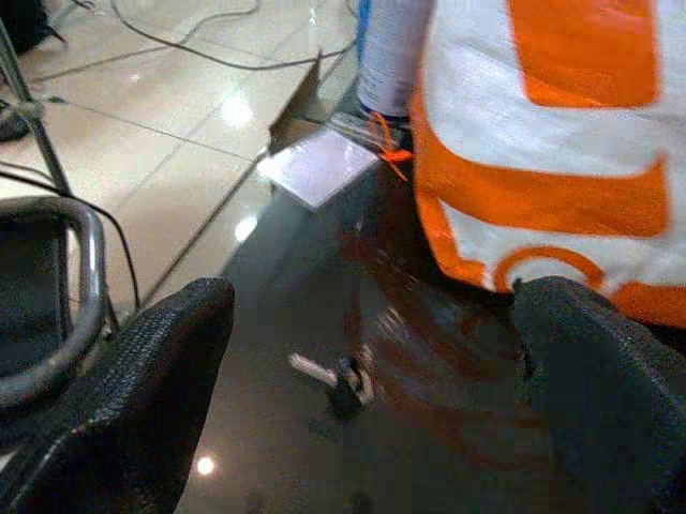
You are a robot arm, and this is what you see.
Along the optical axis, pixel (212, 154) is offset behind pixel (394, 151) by 0.737 m.
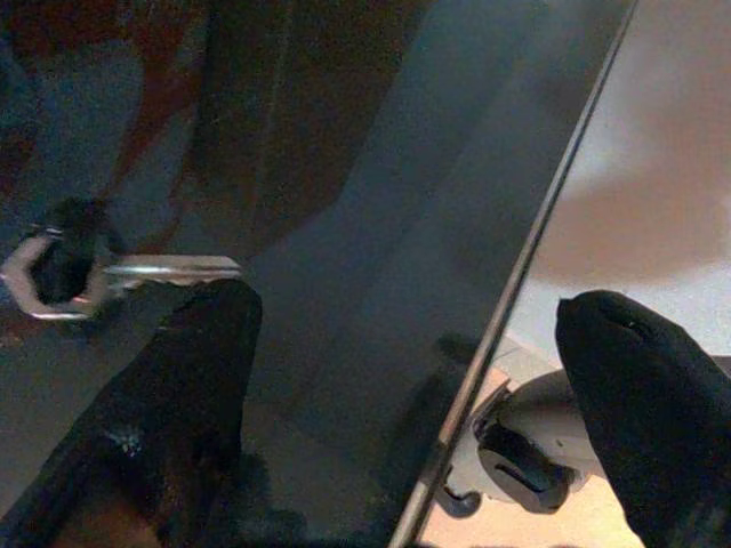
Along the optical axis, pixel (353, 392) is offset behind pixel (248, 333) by 0.030 m.
